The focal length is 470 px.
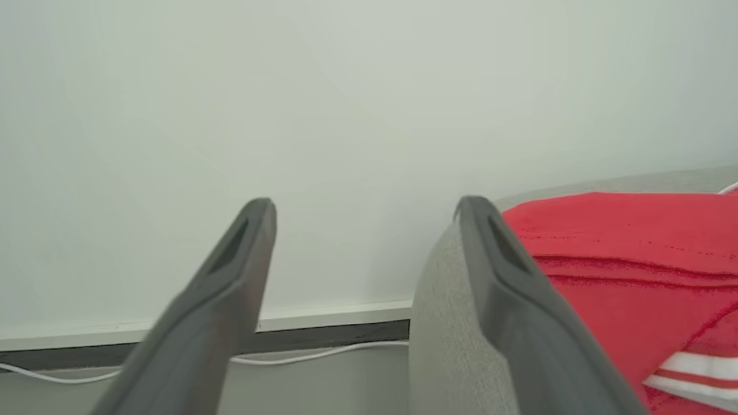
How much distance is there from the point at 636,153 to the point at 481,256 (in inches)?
20.86

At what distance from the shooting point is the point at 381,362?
2.001 feet

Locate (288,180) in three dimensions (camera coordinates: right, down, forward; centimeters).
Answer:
(-9.0, -3.0, 51.9)

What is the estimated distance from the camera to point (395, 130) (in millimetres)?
498

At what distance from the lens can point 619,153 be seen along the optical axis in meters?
0.535

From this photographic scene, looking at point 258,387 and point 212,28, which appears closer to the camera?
point 212,28

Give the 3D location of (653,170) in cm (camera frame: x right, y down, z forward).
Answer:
(32.9, -4.4, 54.8)

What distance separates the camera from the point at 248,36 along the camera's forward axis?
0.432 meters

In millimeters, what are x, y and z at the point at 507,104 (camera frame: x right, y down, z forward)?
(147, -109, 494)

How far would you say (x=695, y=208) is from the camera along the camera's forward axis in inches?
8.22

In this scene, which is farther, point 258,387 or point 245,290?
point 258,387

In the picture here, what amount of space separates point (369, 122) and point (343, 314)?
0.259 metres

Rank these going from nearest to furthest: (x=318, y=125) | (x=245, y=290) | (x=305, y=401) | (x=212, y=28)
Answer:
(x=245, y=290), (x=212, y=28), (x=318, y=125), (x=305, y=401)

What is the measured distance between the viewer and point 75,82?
0.439 metres

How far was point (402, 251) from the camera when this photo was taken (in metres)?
0.584

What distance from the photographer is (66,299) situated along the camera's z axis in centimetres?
57.5

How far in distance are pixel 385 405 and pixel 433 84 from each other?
1.205ft

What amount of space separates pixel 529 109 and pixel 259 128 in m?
0.288

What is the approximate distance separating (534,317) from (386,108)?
42.2 cm

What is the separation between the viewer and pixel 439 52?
0.457m

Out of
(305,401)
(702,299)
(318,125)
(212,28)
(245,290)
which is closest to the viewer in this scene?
(245,290)

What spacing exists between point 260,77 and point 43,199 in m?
0.285
